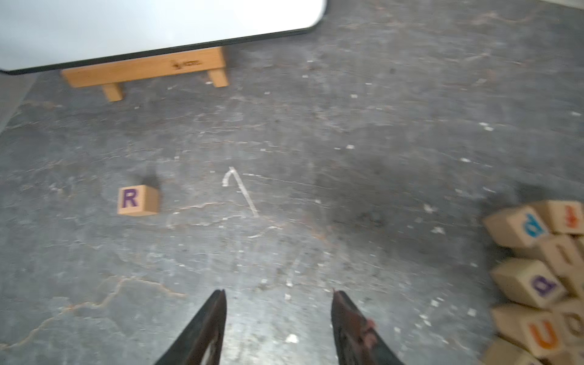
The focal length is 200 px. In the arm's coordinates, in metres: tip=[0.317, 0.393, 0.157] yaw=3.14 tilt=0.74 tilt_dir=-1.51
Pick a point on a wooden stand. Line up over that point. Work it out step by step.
Wooden stand: pixel (106, 75)
Going straight down, the gripper lands at: (289, 266)
Error right in the image ≈ -0.217 m
Error up in the image ≈ 0.203 m
Image right, in the arm's axes = (cos(yaw), sin(yaw)) = (cos(3.14), sin(3.14)) = (-1.000, 0.002)
Image up, in the arm's axes = (-sin(yaw), cos(yaw)) = (-0.002, -1.000)
Move = error right * image right + error up * image up = -0.217 * (-1.000, 0.002) + 0.203 * (-0.002, -1.000) = (0.217, -0.203) m
New position = tip + move = (0.317, 0.393) + (0.217, -0.203) = (0.534, 0.190) m
Distance to move = sqrt(0.217^2 + (-0.203)^2) = 0.297 m
Already lined up (within 0.02 m)? 0.297 >= 0.02, so no
